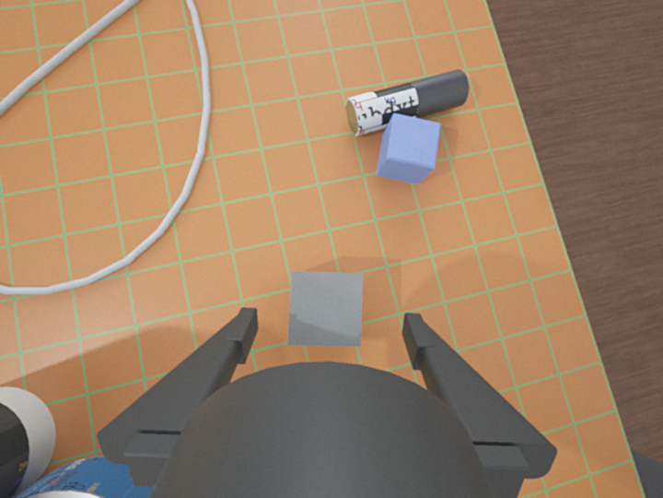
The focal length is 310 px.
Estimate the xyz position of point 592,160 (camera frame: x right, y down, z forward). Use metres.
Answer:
(1.009, -0.343, 1.189)

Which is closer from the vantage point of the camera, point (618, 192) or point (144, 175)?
point (144, 175)

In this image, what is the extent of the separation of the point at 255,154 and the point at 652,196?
1.642 m

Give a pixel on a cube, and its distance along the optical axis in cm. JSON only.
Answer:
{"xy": [325, 309], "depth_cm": 14.1}

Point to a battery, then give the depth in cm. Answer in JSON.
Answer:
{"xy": [407, 100], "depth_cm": 17.4}

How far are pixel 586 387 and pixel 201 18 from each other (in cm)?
32.2

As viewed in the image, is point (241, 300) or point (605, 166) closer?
point (241, 300)

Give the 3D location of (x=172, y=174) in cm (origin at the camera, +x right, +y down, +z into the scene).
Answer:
(-9.1, -4.3, 17.7)

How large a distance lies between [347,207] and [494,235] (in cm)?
9.3

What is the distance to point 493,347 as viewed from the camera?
0.180 m

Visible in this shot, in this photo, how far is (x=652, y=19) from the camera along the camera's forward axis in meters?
1.303

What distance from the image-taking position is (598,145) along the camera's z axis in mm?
1200

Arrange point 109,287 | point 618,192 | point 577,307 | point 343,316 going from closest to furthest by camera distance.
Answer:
point 343,316
point 109,287
point 577,307
point 618,192

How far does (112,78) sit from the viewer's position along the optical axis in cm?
18.1

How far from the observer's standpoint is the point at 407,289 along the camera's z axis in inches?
7.09

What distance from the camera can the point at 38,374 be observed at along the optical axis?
157 millimetres

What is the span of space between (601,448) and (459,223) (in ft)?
0.500

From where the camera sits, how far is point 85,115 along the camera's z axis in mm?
177

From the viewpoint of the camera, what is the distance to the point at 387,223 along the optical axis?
7.25 inches
